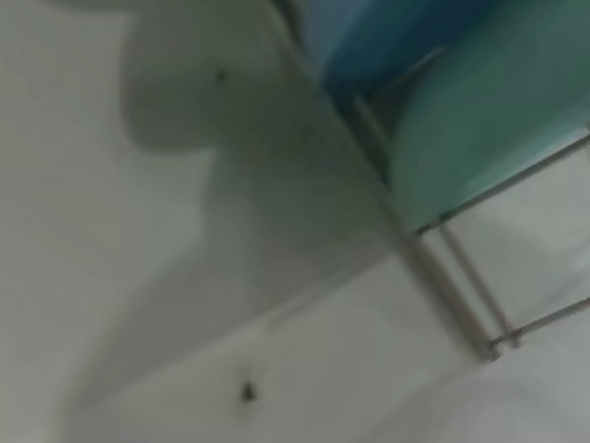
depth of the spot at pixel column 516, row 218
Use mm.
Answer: That's 347 millimetres.
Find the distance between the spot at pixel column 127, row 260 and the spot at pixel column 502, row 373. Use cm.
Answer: Looks like 10.9 centimetres.
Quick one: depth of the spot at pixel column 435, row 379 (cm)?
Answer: It's roughly 31.8 centimetres from the lens.
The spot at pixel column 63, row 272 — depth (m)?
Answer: 0.277 metres.
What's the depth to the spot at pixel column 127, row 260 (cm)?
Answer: The camera is 28.5 centimetres from the spot at pixel column 127, row 260.
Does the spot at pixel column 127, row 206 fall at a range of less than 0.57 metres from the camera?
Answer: Yes.
